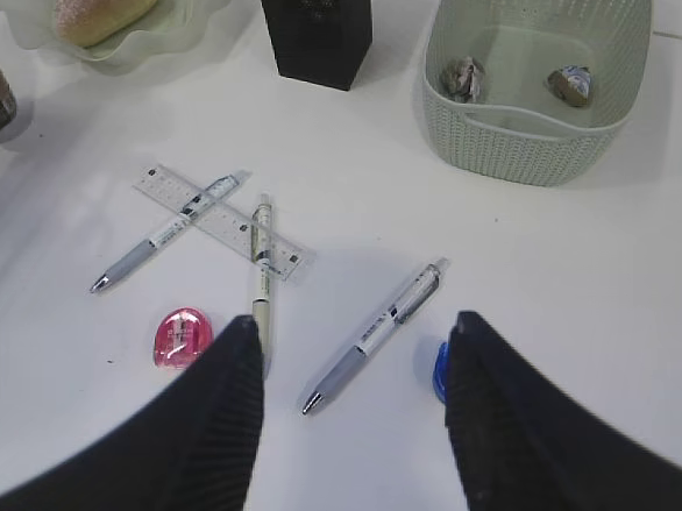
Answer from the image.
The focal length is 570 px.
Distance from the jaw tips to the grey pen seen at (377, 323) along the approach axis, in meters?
0.234 m
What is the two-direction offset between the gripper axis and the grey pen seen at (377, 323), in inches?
0.9 in right, 6.6 in down
